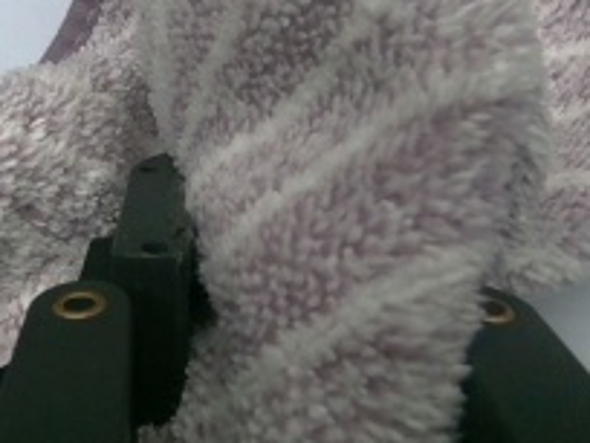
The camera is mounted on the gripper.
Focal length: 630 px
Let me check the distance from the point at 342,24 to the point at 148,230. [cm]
Close to 3.4 cm.
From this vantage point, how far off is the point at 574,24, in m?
The camera is 0.114 m from the point at 574,24.
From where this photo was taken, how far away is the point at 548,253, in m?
Around 0.103 m.
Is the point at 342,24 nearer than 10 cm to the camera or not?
Yep.
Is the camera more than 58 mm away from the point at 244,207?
Yep.
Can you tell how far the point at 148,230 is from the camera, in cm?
Roughly 7.9 cm from the viewpoint.
